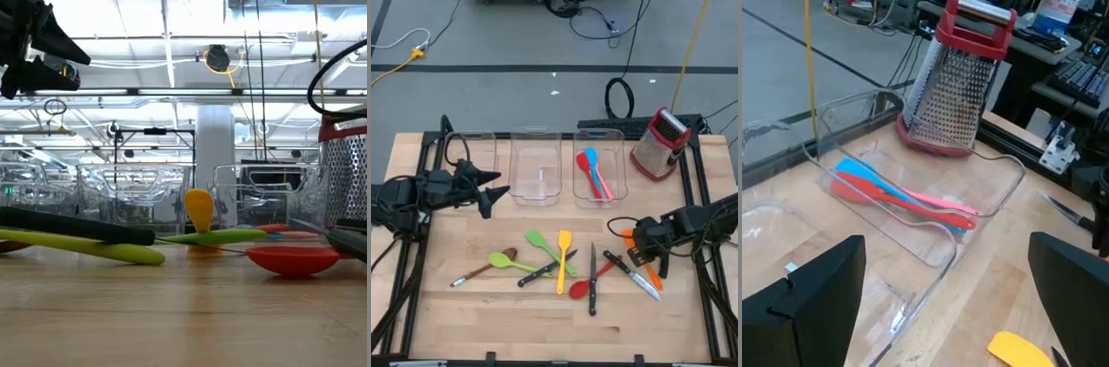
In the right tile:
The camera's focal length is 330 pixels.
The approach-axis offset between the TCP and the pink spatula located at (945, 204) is 0.361 m.
